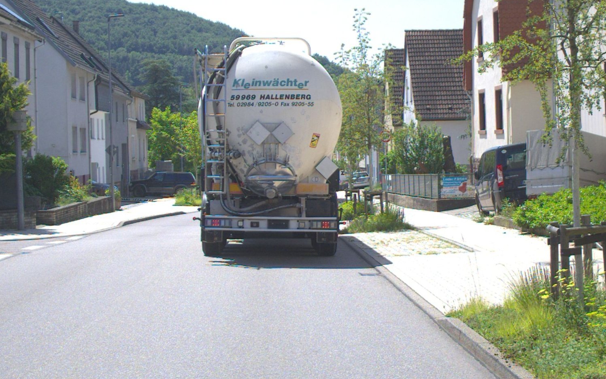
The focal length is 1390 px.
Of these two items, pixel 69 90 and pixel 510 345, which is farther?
pixel 69 90

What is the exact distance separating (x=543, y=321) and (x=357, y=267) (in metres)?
11.6

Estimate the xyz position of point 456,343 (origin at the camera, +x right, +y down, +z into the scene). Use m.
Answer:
(1.42, 1.42, 12.84)

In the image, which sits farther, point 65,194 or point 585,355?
point 65,194

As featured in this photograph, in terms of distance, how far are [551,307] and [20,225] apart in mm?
27731

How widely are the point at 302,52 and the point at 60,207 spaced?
23.7 metres

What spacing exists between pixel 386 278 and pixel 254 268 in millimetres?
3076

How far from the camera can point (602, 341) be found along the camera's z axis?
10574mm

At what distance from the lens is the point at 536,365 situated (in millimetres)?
10174

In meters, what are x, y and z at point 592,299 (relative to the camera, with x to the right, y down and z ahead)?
(2.50, 0.94, 12.00)

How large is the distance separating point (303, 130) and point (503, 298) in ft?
24.0

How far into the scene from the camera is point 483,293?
56.7ft

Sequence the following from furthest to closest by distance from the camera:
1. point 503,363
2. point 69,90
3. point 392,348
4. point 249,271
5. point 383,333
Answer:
point 69,90 → point 249,271 → point 383,333 → point 392,348 → point 503,363

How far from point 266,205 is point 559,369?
14021mm

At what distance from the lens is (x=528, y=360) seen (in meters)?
10.4

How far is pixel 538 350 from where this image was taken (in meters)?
10.7

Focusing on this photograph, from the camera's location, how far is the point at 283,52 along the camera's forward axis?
77.2 feet

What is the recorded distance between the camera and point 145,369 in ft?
36.2

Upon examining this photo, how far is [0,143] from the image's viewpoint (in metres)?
37.5

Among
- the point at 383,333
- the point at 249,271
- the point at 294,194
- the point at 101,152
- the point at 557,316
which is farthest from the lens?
the point at 101,152

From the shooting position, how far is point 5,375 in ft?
35.7

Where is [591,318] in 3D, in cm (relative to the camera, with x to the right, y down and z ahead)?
(235, 104, 1133)

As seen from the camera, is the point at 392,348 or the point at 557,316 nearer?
the point at 557,316
